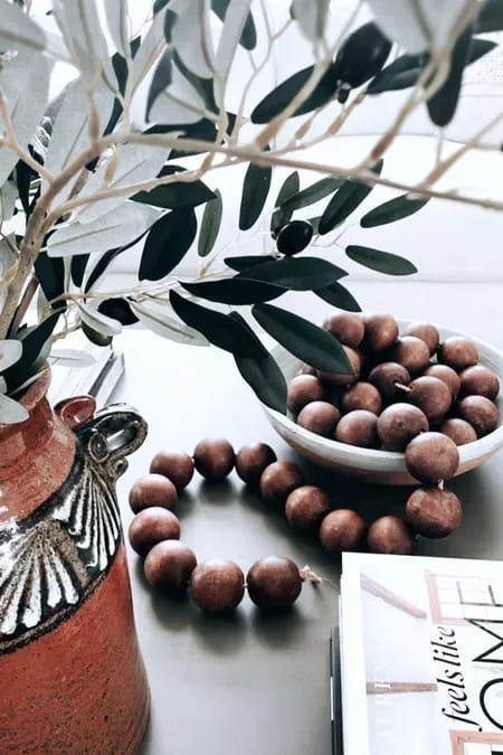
Input: Length of the dark olive fruit at x=361, y=56?
Output: 1.0 inches
Input: Given the brown wooden bead at x=434, y=511 and the vase handle, return the one closer to the camera.
Output: the vase handle
Input: Check which of the dark olive fruit at x=361, y=56 and the strand of beads is farther from the camera.
Output: the strand of beads
Input: how wide the dark olive fruit at x=361, y=56 is?
Output: 0.6 inches
Input: Before I do anything, I need to know how wide the brown wooden bead at x=434, y=511 is.
Output: 1.1 inches
